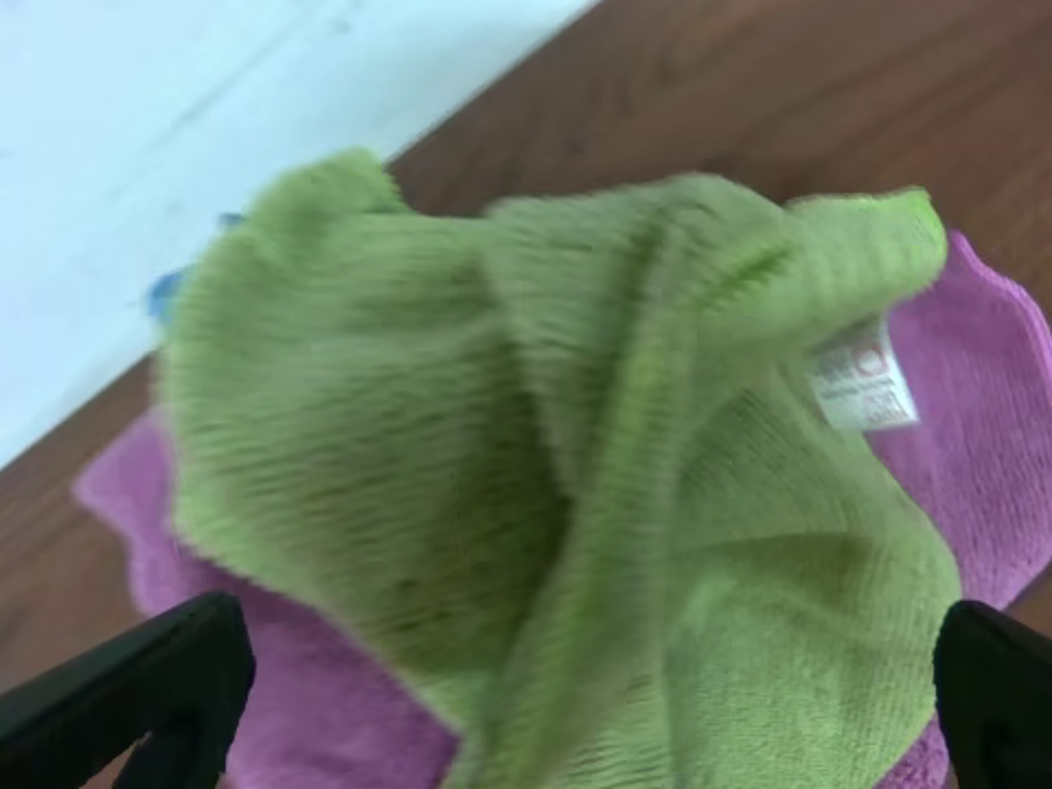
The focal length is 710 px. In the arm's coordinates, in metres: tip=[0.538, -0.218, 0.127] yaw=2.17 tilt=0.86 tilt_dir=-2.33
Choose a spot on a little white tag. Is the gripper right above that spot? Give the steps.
Little white tag: at (858, 375)
Spot straight below the gripper: (633, 664)
Offset right in the picture ≈ 0.049 m
Offset up in the picture ≈ 0.061 m
Picture right, in the arm's axes = (cos(yaw), sin(yaw)) = (cos(2.17), sin(2.17)) = (-0.564, 0.826)
Picture up, in the arm's axes = (-sin(yaw), cos(yaw)) = (-0.826, -0.564)
Move = offset right · picture right + offset up · picture up = 0.049 · (-0.564, 0.826) + 0.061 · (-0.826, -0.564) = (-0.078, 0.006) m
New position = tip + move = (0.538, -0.218) + (-0.078, 0.006) = (0.460, -0.212) m
Distance to move = √((-0.078)² + 0.006²) = 0.078 m
Lined up (within 0.02 m)? 0.078 ≥ 0.02, so no
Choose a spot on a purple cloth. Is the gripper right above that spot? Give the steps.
Purple cloth: at (336, 733)
Spot straight below the gripper: (633, 664)
Offset right in the picture ≈ -0.066 m
Offset up in the picture ≈ -0.013 m
Picture right, in the arm's axes = (cos(yaw), sin(yaw)) = (cos(2.17), sin(2.17)) = (-0.564, 0.826)
Picture up, in the arm's axes = (-sin(yaw), cos(yaw)) = (-0.826, -0.564)
Move = offset right · picture right + offset up · picture up = -0.066 · (-0.564, 0.826) + (-0.013) · (-0.826, -0.564) = (0.048, -0.047) m
New position = tip + move = (0.538, -0.218) + (0.048, -0.047) = (0.586, -0.265) m
Distance to move = √(0.048² + (-0.047)²) = 0.067 m
Lined up (within 0.02 m)? 0.067 ≥ 0.02, so no
